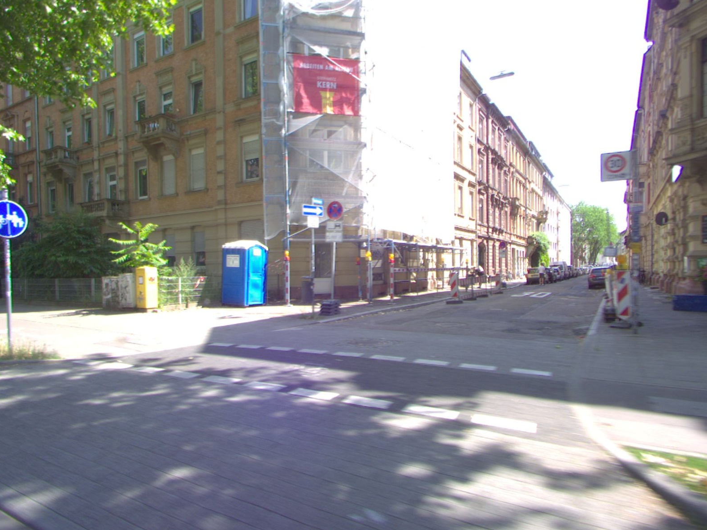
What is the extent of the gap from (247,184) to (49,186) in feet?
60.2

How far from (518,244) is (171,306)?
45.6 m

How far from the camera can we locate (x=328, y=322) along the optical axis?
12.5 meters

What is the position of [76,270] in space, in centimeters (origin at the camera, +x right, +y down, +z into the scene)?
(-1078, 21, 1687)

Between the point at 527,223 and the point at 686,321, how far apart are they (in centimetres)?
4844

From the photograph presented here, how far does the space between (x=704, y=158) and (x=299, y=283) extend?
14.1m

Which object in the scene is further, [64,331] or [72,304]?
[72,304]

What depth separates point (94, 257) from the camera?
17.2m

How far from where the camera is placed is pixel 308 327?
11.2 m

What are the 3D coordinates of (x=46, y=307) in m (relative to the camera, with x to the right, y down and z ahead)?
(-11.11, 1.46, 15.61)

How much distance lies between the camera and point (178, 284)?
14.7 m

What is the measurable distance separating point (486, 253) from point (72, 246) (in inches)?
1255

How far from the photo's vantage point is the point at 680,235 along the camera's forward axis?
16676 mm

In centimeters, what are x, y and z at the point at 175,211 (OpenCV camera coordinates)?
(-917, -267, 2246)

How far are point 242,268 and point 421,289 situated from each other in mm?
13173

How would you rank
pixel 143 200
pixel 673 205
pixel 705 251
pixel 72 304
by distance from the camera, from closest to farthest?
pixel 705 251 < pixel 72 304 < pixel 673 205 < pixel 143 200

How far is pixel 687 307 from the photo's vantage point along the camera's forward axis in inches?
513

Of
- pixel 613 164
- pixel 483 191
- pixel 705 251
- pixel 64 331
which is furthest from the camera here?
pixel 483 191

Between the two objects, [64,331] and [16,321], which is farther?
[16,321]

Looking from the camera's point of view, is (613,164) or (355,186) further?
(355,186)

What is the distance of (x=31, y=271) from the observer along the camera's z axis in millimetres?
18622

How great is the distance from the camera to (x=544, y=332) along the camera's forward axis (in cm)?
1077

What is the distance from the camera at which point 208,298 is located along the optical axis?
15474mm
